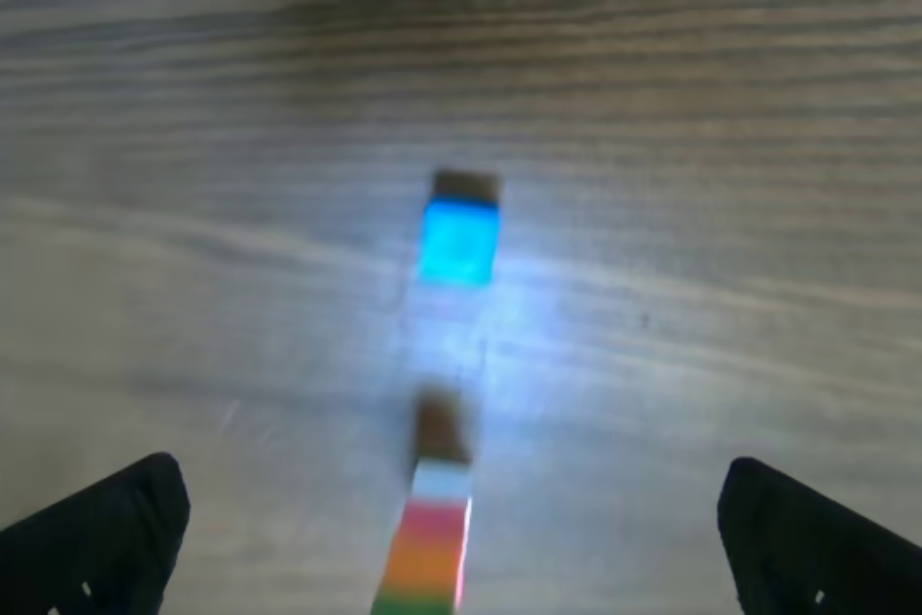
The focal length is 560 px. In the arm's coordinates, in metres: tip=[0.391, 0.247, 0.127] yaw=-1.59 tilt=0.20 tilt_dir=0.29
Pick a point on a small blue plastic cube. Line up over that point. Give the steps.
Small blue plastic cube: at (460, 221)
Going straight down, the gripper lands at: (475, 285)
Error right in the picture ≈ -0.006 m
Error up in the picture ≈ 0.030 m
Picture right, in the arm's axes = (cos(yaw), sin(yaw)) = (cos(-1.59), sin(-1.59)) = (-0.019, -1.000)
Picture up, in the arm's axes = (-sin(yaw), cos(yaw)) = (1.000, -0.019)
Move = error right × picture right + error up × picture up = -0.006 × (-0.019, -1.000) + 0.030 × (1.000, -0.019) = (0.030, 0.005) m
Goal = tip + move = (0.391, 0.247) + (0.030, 0.005) = (0.421, 0.252) m
Distance to move = √(0.030² + 0.005²) = 0.030 m
Lined up to begin with (within 0.02 m)? 0.030 ≥ 0.02, so no
